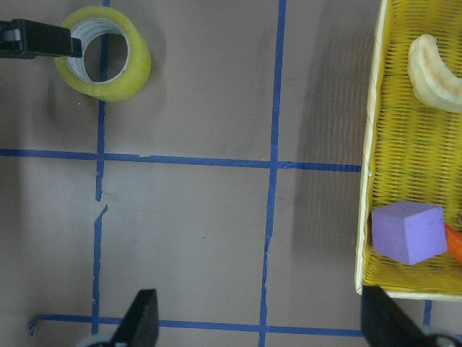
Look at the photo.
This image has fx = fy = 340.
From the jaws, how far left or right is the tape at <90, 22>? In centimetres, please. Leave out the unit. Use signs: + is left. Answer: +19.1
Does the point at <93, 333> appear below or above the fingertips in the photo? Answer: below
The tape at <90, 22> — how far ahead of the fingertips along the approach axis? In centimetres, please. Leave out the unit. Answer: 27.9
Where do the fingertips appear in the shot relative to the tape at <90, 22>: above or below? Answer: below
